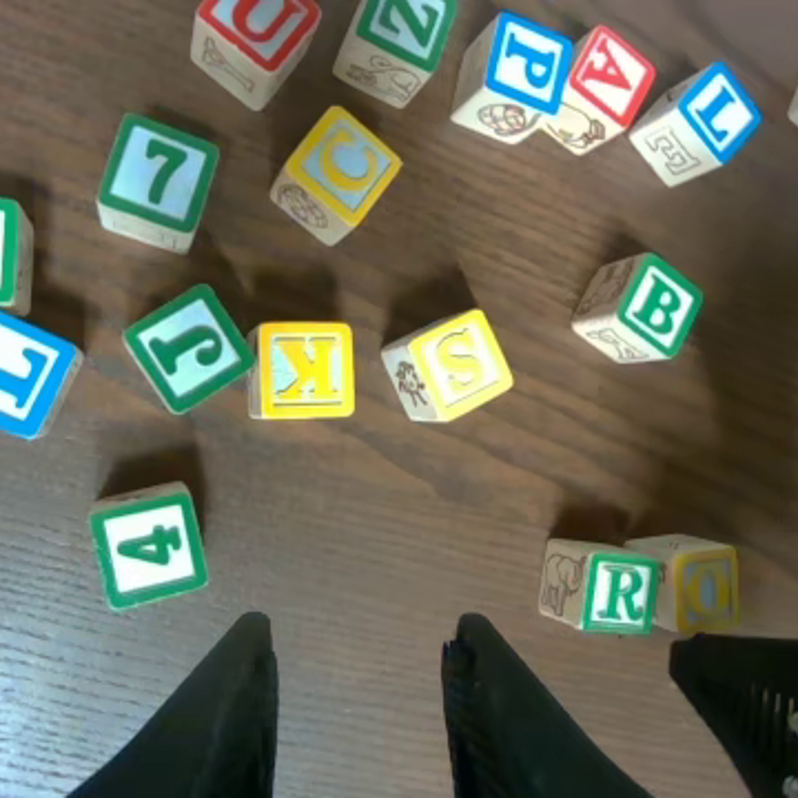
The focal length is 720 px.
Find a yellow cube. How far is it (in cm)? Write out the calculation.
Location: (446, 364)
Edge pixels: (397, 392), (498, 347)
Size in pixels = √((498 - 397)² + (392 - 347)²) = 111 px
Actual size ≈ 3.9 cm
Depth = focal length · actual size / size in pixels = 720 · 3.9 / 111 = 25.3 cm
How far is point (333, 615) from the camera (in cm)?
26.0
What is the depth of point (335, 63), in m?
0.256
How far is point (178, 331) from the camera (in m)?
0.217
